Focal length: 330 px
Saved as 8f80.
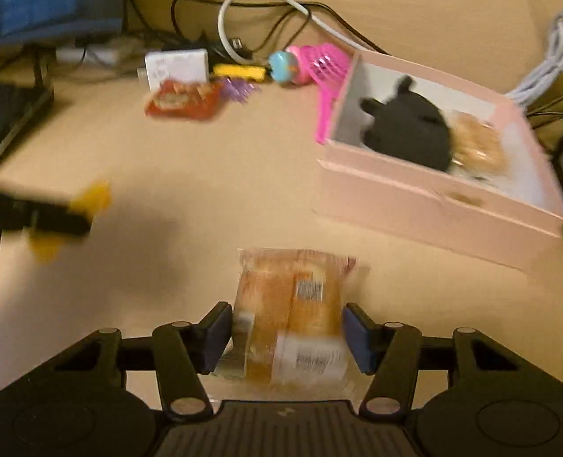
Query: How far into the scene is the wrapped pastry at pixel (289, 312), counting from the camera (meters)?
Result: The wrapped pastry at pixel (289, 312) sits about 0.136 metres away.
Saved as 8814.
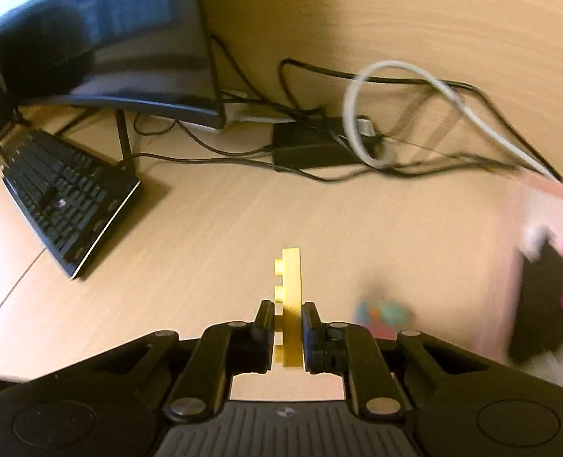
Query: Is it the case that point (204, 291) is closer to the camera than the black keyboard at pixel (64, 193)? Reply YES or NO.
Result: YES
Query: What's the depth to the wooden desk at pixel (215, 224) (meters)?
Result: About 0.334 metres.
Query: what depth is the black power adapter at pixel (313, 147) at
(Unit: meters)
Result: That's 0.346 metres.
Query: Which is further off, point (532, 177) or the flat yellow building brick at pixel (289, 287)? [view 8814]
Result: Looks like point (532, 177).
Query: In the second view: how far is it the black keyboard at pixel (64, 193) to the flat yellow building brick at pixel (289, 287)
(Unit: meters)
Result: ~0.383 metres
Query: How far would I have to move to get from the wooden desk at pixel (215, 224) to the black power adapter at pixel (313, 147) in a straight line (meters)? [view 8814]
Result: I get 0.131 metres.
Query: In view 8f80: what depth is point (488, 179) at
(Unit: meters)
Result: I'd estimate 0.286 metres.
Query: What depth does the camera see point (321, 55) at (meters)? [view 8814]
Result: The depth is 0.369 metres.
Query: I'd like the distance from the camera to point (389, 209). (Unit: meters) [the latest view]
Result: Close to 0.308 metres.
